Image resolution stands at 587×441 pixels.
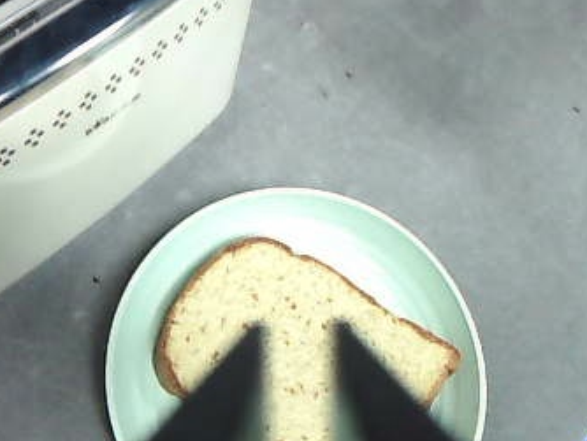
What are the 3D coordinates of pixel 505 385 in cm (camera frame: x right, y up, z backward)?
(12.3, -9.5, -47.4)

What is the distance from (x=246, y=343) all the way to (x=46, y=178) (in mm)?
260

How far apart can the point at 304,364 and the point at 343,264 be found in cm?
6.9

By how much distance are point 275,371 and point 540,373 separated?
161 millimetres

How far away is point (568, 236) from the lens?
0.52 meters

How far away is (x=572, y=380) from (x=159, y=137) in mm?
280

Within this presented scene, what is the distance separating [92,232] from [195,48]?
5.65 inches

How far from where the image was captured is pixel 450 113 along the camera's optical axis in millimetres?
548

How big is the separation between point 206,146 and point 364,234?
0.11m

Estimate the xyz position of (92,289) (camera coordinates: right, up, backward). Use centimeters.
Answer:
(-11.3, -3.8, -45.4)

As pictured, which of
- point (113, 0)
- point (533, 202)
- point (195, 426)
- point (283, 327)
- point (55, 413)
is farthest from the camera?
point (533, 202)

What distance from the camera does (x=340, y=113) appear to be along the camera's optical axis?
1.743 feet

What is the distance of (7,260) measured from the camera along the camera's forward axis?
1.298ft

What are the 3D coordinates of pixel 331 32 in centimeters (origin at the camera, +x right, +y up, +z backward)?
(2.7, 13.4, -55.9)

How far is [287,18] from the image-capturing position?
1.826 feet

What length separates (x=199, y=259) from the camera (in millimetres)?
465

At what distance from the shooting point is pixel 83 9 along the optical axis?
1.001 ft

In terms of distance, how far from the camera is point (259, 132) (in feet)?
1.69

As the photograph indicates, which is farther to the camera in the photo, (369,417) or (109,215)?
(109,215)

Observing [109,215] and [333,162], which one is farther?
[333,162]

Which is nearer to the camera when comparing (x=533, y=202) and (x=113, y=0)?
(x=113, y=0)

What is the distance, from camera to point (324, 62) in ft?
1.79

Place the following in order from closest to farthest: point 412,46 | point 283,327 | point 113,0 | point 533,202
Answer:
point 113,0 < point 283,327 < point 533,202 < point 412,46
